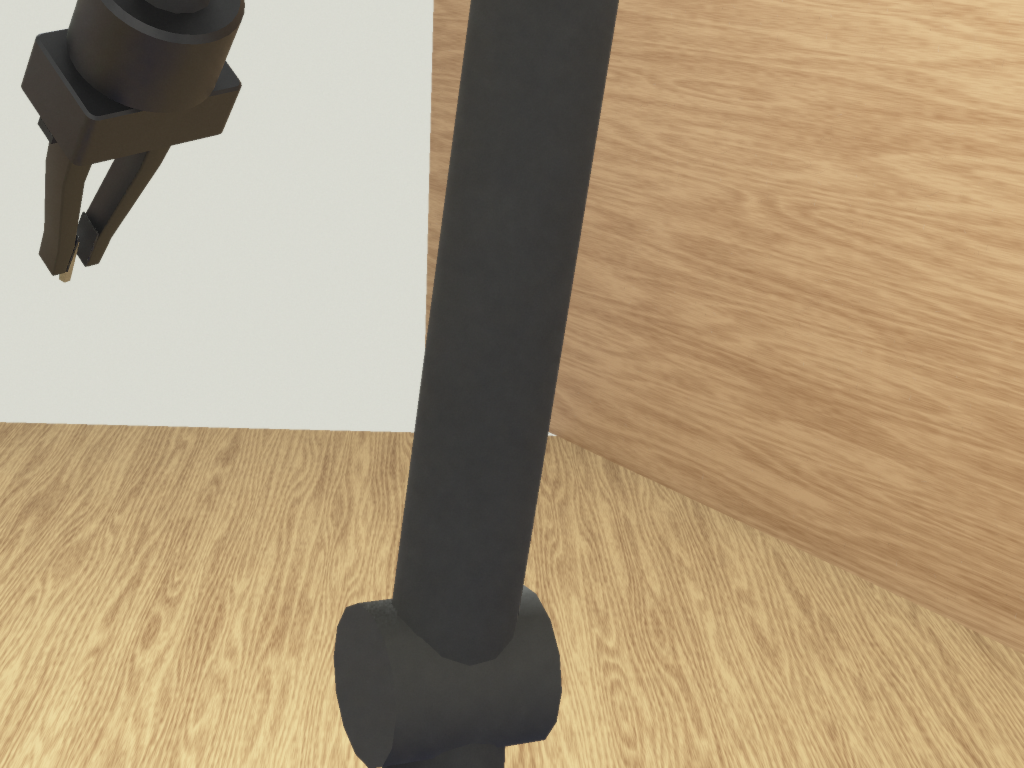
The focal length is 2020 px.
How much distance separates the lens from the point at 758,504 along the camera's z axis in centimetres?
451.2

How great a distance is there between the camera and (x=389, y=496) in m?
4.68

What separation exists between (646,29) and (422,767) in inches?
166.26

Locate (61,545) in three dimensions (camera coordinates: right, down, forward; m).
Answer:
(-0.947, 0.340, 4.245)

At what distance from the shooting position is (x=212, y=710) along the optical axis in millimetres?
3412

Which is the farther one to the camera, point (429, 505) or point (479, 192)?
point (429, 505)

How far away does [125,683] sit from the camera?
351.5cm

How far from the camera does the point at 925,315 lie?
397.0cm

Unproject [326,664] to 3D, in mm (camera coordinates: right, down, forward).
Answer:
(-334, 505, 3635)

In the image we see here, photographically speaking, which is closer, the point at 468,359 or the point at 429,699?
the point at 468,359

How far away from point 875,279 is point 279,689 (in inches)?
58.31

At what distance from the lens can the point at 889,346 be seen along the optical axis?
13.363ft

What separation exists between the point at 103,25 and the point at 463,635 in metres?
0.41

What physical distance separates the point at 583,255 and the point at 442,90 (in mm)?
858

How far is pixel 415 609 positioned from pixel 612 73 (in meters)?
4.35

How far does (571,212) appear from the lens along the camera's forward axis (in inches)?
22.62

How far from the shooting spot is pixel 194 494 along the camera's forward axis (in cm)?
464.0

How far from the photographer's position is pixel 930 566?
4.02m

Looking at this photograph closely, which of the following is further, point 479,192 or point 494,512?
point 494,512

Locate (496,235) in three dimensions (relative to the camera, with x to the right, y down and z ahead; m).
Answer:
(-0.004, -0.042, 0.570)

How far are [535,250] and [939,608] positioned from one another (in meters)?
3.57
